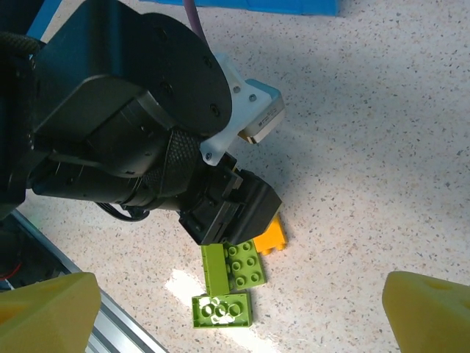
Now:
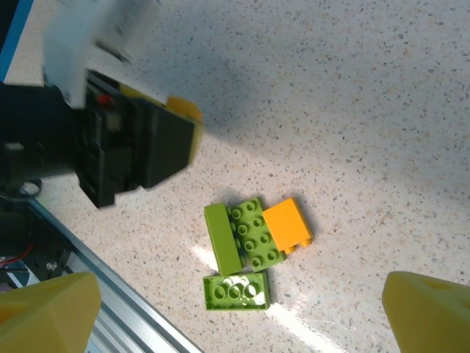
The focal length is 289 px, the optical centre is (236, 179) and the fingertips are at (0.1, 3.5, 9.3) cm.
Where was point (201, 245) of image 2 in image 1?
[190, 268]
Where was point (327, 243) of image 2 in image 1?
[303, 269]
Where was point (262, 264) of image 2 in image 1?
[245, 283]
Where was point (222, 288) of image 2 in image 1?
[208, 307]
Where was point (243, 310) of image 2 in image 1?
[227, 328]
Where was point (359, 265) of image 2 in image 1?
[330, 289]
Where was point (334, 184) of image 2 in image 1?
[310, 218]
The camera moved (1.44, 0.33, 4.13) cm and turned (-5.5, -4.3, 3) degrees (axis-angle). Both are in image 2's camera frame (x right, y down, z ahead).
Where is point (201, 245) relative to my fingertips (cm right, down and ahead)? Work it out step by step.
Same point in image 1: (190, 268)
Lens distortion: small
Corrected for the turn = (190, 268) rotated by (5.5, 4.3, -3) degrees = (217, 239)
Shift in x = 217 − 201 = 16 px
Pixels from centre = 217 − 236 = -19 px
Depth = (focal length × move right − pixels from centre × move ahead) / shift = (289 × 1.44 − (-19) × 4.13) / 16 = (416.16 − (-78.47)) / 16 = 494.63 / 16 = 30.9 cm
Right of the camera = (x − centre x) × depth / focal length = (201 − 236) × 30.9 / 289 = -3.7 cm
Down from the camera = (y − centre y) × depth / focal length = (245 − 179) × 30.9 / 289 = 7.1 cm
Offset = (right, down, depth) − fingertips = (-3.7, 7.1, 30.9) − (0.1, 3.5, 9.3) = (-3.8, 3.6, 21.6) cm
Between the fingers? no
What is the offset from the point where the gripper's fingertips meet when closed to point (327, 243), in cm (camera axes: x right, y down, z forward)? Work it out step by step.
Same point in image 1: (303, 269)
Lens distortion: small
Corrected for the turn = (303, 269) rotated by (5.5, 4.3, -3) degrees = (328, 237)
Shift in y = 237 − 243 = -6 px, too small to triangulate
Depth ≈ 24.8 cm
Right of the camera = (x − centre x) × depth / focal length = (327 − 236) × 24.8 / 289 = 7.8 cm
Down from the camera = (y − centre y) × depth / focal length = (243 − 179) × 24.8 / 289 = 5.5 cm
Offset = (right, down, depth) − fingertips = (7.8, 5.5, 24.8) − (0.1, 3.5, 9.3) = (7.7, 2.0, 15.5) cm
Between the fingers? no
